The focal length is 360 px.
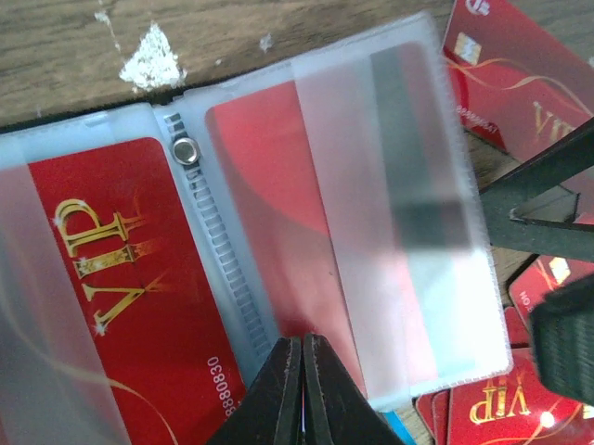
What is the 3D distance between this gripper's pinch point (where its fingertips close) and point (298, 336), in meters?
0.008

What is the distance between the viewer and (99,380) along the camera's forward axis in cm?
7.8

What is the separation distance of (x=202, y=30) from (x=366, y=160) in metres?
0.06

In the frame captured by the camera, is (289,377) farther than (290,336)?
No

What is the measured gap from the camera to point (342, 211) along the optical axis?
0.09 metres

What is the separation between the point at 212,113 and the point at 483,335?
0.09 meters

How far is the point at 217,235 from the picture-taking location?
0.289 feet

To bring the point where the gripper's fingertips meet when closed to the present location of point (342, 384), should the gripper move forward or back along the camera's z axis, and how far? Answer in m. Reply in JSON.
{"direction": "back", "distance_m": 0.029}

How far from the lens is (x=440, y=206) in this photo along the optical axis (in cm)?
9.7

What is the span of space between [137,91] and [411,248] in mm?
81

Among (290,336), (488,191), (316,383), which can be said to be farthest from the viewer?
(488,191)

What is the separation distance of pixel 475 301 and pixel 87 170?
10.3 centimetres

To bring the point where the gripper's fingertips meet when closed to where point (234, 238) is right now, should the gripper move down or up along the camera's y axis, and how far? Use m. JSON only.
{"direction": "up", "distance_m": 0.032}

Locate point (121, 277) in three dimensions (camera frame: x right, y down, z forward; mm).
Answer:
(-39, 11, 79)

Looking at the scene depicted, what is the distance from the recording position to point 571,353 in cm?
5.4

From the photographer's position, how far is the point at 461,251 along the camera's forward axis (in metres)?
0.10

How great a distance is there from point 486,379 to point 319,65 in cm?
11.9

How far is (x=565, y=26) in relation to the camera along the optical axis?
0.15 m

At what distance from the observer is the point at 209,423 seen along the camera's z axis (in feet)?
0.28

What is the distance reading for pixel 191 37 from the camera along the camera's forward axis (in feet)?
0.31

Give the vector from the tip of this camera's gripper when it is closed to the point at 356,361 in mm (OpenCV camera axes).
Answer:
(15, 2, 3)

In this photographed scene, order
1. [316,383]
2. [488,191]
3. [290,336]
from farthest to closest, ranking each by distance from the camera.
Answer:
[488,191] > [290,336] > [316,383]

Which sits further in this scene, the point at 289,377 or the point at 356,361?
the point at 356,361

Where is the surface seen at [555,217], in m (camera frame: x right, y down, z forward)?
(0.103, -0.003, 0.145)

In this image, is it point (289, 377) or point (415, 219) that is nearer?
point (289, 377)

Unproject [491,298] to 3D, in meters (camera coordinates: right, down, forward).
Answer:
(0.054, 0.020, 0.102)
